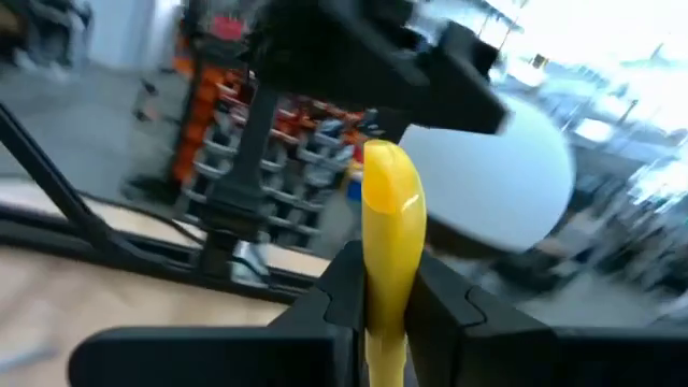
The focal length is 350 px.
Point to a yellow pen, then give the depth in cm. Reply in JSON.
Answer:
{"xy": [387, 204], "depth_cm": 7.7}

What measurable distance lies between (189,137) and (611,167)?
4.712 metres

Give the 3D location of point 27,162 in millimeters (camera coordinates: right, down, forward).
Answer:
(-378, -38, 406)

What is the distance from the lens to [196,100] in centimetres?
215.2

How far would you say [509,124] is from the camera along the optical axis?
35.7 centimetres

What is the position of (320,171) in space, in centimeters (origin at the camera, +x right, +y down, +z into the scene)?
(-15.1, -14.4, 211.4)

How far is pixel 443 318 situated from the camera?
0.065m

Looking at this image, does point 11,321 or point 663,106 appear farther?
point 663,106

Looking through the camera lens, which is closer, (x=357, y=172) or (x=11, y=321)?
(x=11, y=321)

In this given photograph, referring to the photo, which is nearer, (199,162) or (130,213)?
(130,213)

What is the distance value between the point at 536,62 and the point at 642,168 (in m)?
1.794

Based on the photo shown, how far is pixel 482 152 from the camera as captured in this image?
1.146 feet

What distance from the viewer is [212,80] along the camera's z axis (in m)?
2.100

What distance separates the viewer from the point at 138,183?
240.1 cm

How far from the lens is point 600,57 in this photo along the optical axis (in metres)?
4.071

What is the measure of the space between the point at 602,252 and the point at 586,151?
1298 mm

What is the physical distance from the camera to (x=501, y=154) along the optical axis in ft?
1.139

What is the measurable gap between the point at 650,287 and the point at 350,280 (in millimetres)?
5761
